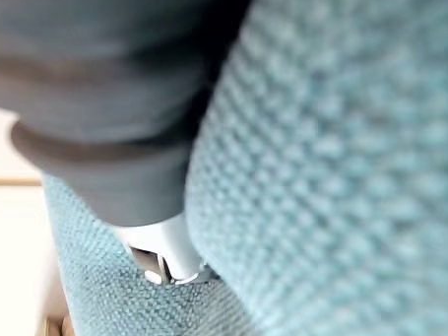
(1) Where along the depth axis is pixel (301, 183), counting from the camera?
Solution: 61 mm
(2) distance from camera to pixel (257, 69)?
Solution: 64 mm
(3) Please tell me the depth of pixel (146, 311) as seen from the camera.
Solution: 108 mm
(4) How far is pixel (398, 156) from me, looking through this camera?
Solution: 50 mm
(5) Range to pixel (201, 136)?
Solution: 82 mm
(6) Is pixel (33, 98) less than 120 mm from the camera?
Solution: Yes
